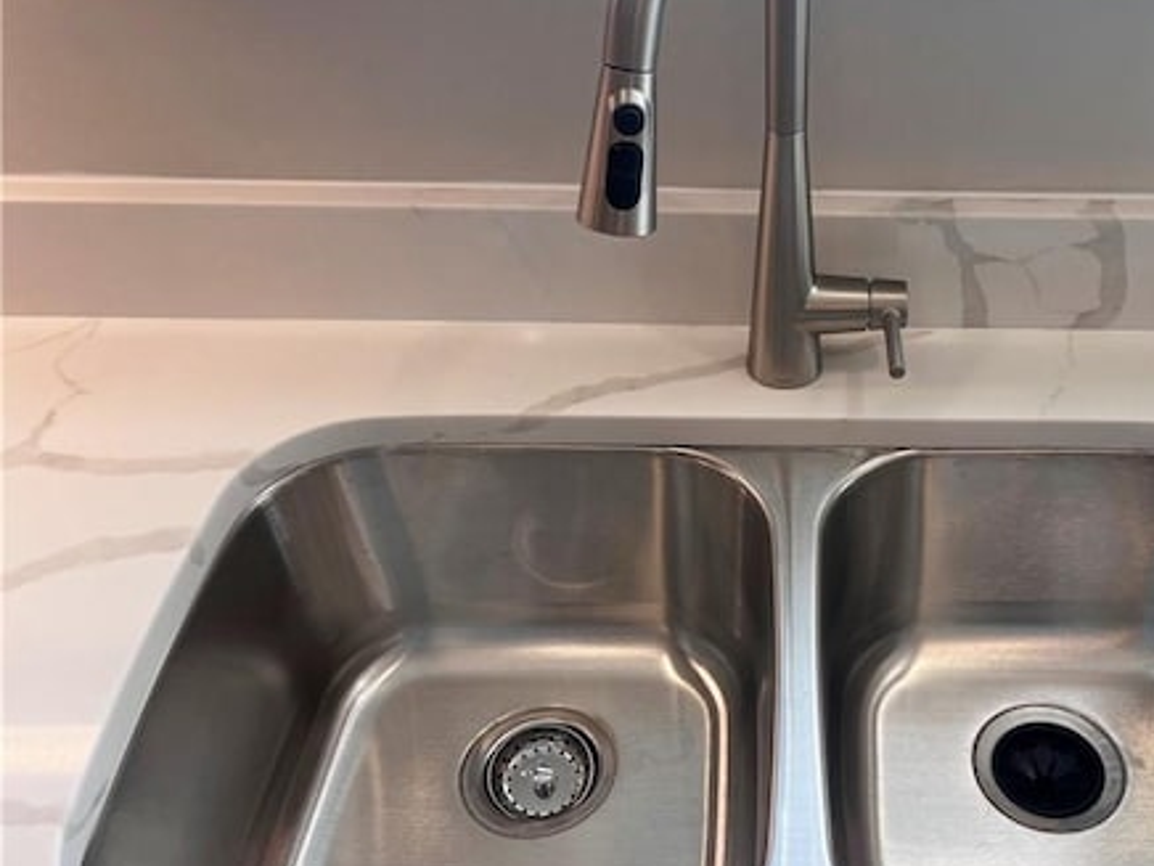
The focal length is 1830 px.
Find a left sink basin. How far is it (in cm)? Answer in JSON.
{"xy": [456, 721], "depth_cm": 117.4}
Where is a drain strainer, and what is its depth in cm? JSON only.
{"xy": [1049, 769], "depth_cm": 115.9}
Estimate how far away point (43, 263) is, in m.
1.16
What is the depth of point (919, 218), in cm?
116.2
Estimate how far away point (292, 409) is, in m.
1.13
